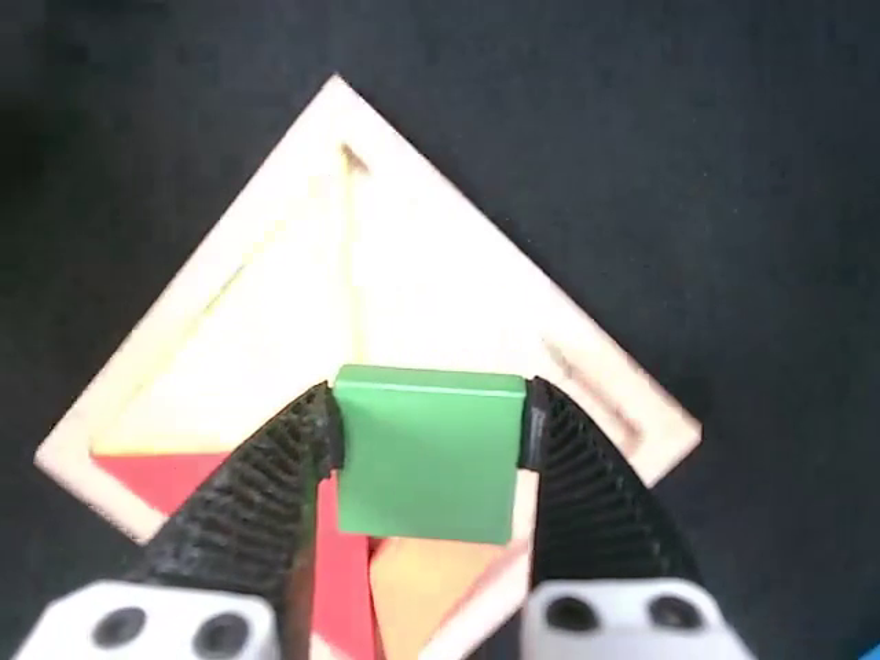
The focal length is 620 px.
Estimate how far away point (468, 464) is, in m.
0.125
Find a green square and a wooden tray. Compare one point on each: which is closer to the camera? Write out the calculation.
Green square: at (428, 461), depth ≈ 12.6 cm
Wooden tray: at (619, 399), depth ≈ 15.9 cm
Comparison: 12.6 < 15.9
Closer: green square
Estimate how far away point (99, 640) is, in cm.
7.1
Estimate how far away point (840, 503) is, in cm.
17.5
